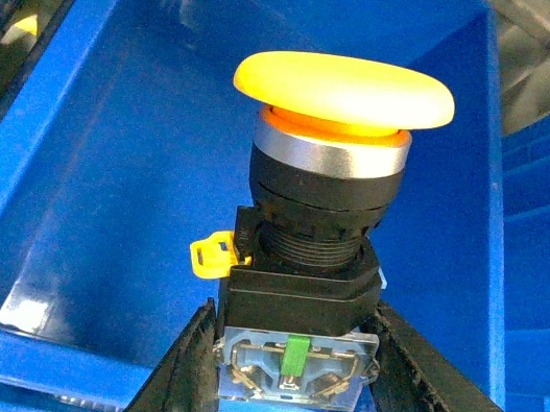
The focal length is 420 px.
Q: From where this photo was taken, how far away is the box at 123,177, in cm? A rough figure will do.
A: 37 cm
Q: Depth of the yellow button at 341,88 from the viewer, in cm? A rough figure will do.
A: 7 cm
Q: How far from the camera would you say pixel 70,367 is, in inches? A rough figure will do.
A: 6 in
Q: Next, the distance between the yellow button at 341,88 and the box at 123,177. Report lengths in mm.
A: 334 mm
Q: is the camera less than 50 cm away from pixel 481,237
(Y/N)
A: Y
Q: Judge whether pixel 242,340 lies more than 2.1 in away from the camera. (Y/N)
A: Y
